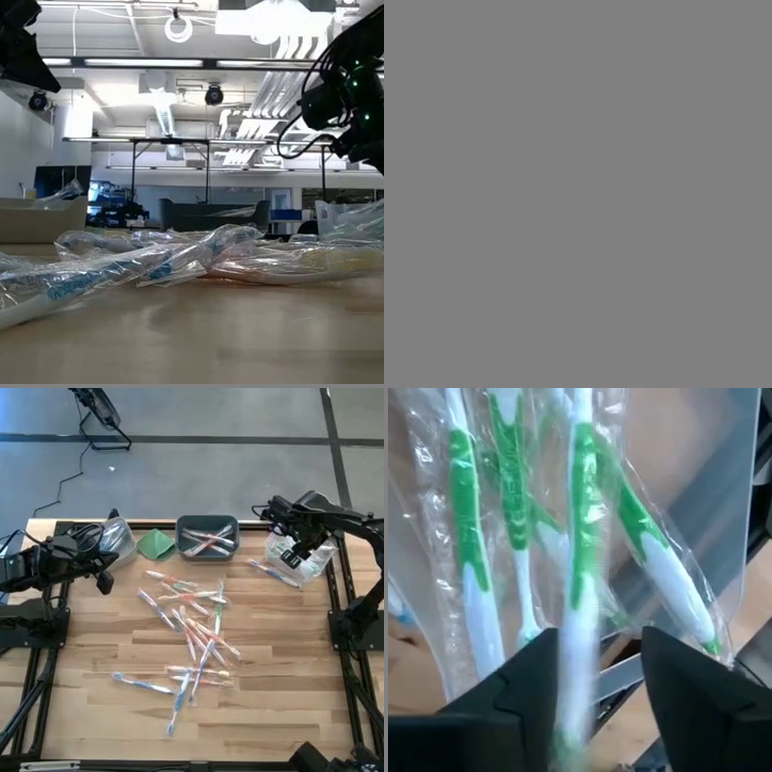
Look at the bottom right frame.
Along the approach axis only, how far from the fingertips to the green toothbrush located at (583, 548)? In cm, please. 1.9 centimetres
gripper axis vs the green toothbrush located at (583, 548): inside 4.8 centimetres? yes
